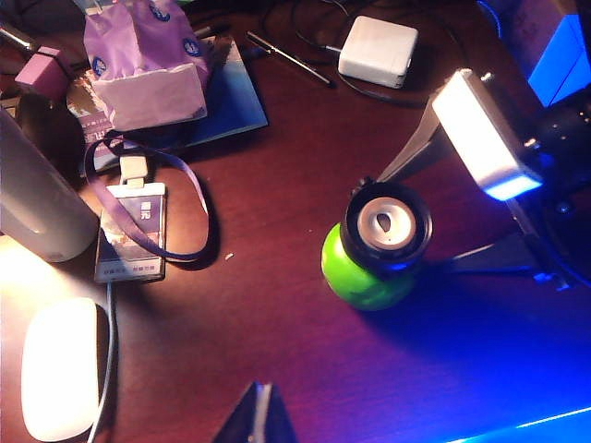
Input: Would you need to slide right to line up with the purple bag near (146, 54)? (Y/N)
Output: N
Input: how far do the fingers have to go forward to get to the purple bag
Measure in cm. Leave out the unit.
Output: 36.0
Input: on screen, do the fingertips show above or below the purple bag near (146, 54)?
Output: below
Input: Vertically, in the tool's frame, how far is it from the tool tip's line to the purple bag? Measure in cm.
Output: up by 2.5
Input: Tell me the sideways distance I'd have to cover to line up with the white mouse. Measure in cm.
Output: left by 18.6
